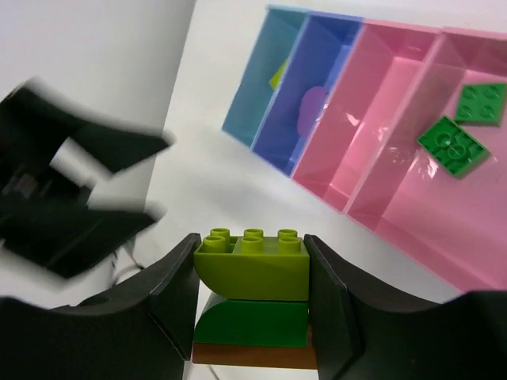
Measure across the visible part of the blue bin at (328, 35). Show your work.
Actual size: about 16.9 cm
Opposite edges: (270, 162), (337, 15)
Size in pixels = sqrt((337 - 270)^2 + (162 - 15)^2) = 162 px
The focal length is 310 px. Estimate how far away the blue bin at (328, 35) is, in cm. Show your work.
Distance = focal length * actual size / size in pixels = 310 * 16.9 / 162 = 32.3 cm
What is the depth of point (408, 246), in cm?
26.5
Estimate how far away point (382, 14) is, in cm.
35.0
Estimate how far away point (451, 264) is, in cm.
27.2
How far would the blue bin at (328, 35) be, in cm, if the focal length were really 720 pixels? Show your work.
Distance = focal length * actual size / size in pixels = 720 * 16.9 / 162 = 75.1 cm
